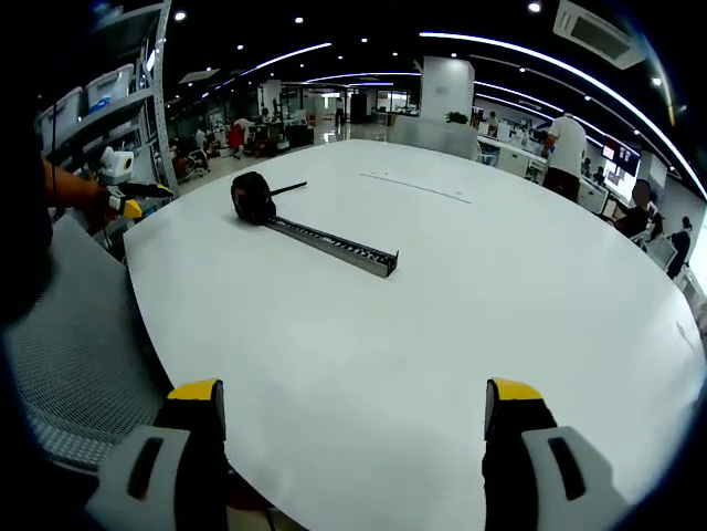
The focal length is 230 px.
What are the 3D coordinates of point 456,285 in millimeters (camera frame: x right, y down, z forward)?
(121, 15, 264)

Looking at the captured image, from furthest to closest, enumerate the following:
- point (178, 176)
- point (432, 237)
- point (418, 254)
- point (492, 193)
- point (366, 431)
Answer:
point (178, 176)
point (492, 193)
point (432, 237)
point (418, 254)
point (366, 431)

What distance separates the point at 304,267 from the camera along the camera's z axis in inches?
11.33

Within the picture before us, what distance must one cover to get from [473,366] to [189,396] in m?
0.212

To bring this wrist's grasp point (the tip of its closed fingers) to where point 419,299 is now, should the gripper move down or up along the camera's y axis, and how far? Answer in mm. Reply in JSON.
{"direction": "up", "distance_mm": 34}

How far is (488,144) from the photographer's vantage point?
221.8 centimetres

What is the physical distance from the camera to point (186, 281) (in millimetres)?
264

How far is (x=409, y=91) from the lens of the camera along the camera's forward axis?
4.491m

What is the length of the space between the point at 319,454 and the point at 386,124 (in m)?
6.414

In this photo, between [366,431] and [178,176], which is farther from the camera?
[178,176]

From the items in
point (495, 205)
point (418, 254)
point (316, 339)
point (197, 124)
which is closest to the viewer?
point (316, 339)

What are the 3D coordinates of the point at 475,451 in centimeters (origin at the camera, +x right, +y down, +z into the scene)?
(9.1, 13.7, 12.2)

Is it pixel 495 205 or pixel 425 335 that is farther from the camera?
pixel 495 205

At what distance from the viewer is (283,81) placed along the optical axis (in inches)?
172.14

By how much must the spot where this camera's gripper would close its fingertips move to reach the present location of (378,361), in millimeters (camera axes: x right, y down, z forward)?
(15, 14, 67)

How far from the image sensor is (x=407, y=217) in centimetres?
39.6

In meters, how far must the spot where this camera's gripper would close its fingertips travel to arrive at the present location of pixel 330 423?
0.060

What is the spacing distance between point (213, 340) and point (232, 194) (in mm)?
291

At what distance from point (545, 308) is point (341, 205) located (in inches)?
15.15

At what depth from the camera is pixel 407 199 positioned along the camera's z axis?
462 mm

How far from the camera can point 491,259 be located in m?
0.308

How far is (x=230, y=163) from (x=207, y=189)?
4.361 metres

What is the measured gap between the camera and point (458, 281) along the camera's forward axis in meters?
0.271

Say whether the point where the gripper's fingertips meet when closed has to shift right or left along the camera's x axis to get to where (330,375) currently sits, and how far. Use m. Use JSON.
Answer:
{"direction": "left", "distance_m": 0.026}

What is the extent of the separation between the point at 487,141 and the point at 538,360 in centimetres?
303.7

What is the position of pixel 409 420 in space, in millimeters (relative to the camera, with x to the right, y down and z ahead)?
(40, 112, 150)

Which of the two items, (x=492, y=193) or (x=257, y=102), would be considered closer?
(x=492, y=193)
